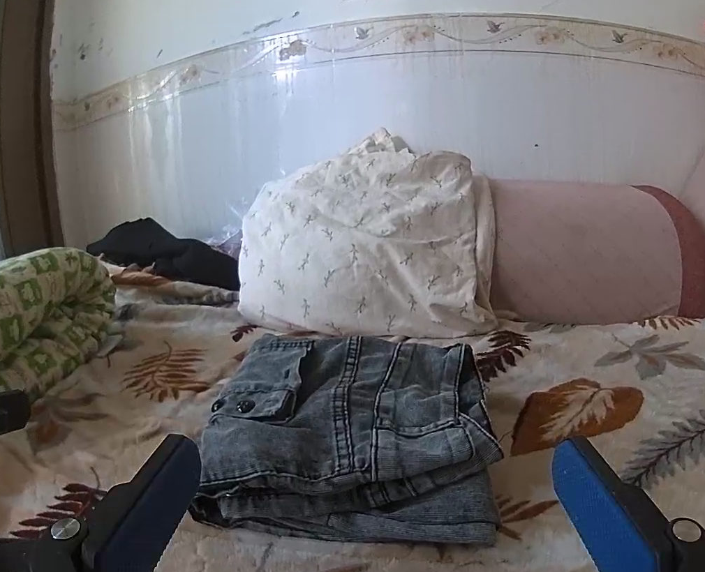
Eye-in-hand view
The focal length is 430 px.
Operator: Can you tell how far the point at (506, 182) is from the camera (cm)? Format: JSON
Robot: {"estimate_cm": 77}
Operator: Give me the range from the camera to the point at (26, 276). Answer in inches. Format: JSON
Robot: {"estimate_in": 17}
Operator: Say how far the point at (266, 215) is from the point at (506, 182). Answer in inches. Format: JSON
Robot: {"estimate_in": 18}
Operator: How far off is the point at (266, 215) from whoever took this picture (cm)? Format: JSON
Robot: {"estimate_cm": 69}
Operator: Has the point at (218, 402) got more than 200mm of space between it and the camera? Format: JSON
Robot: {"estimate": true}
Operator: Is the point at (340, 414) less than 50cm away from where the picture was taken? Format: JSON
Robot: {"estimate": true}
